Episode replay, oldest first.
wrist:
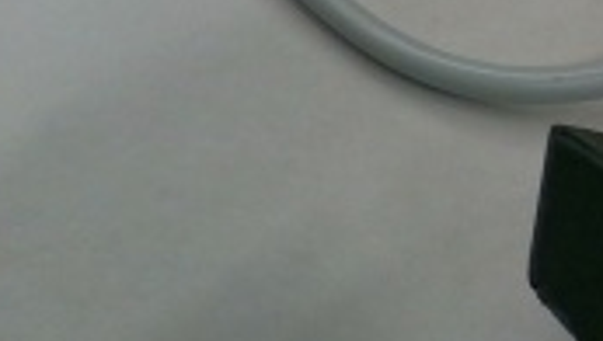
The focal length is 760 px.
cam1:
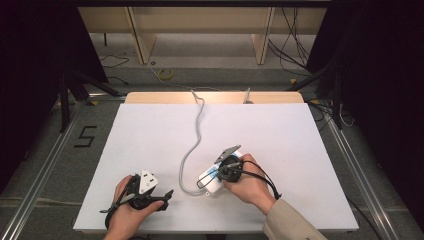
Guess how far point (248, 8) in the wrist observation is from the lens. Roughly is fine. It's 0.17 metres away.
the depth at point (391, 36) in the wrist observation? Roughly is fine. Estimated at 0.15 metres.
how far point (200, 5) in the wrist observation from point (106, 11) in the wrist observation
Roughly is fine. Around 0.02 metres.
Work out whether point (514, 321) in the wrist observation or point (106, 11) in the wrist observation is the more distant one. The more distant is point (106, 11) in the wrist observation.
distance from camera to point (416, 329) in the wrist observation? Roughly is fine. Estimated at 0.14 metres.
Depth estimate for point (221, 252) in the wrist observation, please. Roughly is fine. It's roughly 0.14 metres from the lens.
